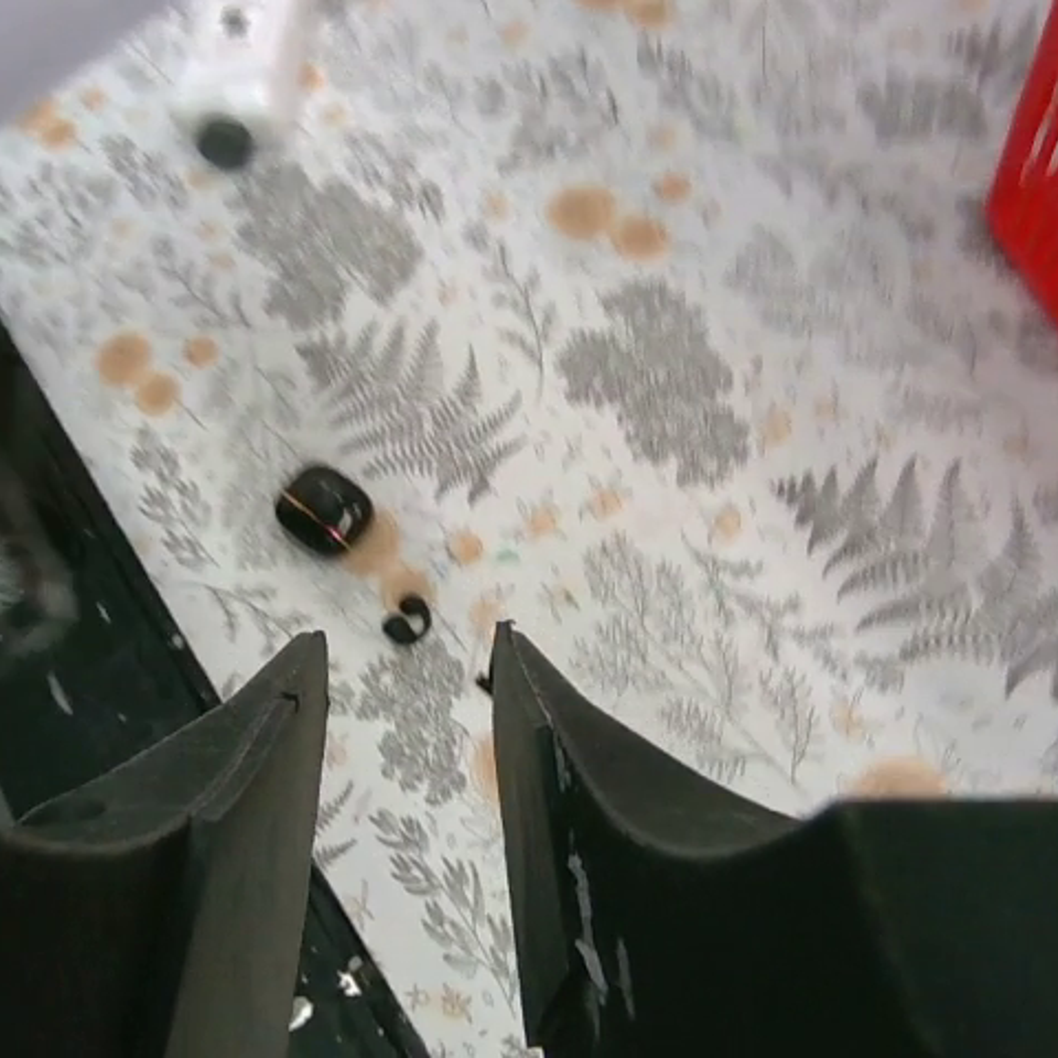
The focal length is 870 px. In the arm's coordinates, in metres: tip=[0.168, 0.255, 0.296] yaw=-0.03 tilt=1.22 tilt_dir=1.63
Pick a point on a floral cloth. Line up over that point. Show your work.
Floral cloth: pixel (633, 287)
Where the gripper would land: (557, 777)
Gap right in the picture ≈ 0.057 m
Gap up in the picture ≈ 0.269 m
Picture right, in the arm's axes = (cos(yaw), sin(yaw)) = (cos(-0.03), sin(-0.03)) = (1.000, -0.030)
Picture up, in the arm's axes = (-sin(yaw), cos(yaw)) = (0.030, 1.000)
Move = gap right × picture right + gap up × picture up = 0.057 × (1.000, -0.030) + 0.269 × (0.030, 1.000) = (0.065, 0.267) m
Target = tip + move = (0.168, 0.255) + (0.065, 0.267) = (0.233, 0.522) m
Distance to move = √(0.065² + 0.267²) = 0.275 m
Lined up before the move (within 0.02 m)? 0.275 ≥ 0.02, so no
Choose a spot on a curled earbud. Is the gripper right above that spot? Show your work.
Curled earbud: pixel (408, 627)
Where the gripper would land: (557, 777)
Gap right in the picture ≈ -0.072 m
Gap up in the picture ≈ 0.076 m
Picture right, in the arm's axes = (cos(yaw), sin(yaw)) = (cos(-0.03), sin(-0.03)) = (1.000, -0.030)
Picture up, in the arm's axes = (-sin(yaw), cos(yaw)) = (0.030, 1.000)
Move = gap right × picture right + gap up × picture up = -0.072 × (1.000, -0.030) + 0.076 × (0.030, 1.000) = (-0.070, 0.078) m
Target = tip + move = (0.168, 0.255) + (-0.070, 0.078) = (0.098, 0.333) m
Distance to move = √((-0.070)² + 0.078²) = 0.105 m
Lined up (within 0.02 m)? 0.105 ≥ 0.02, so no
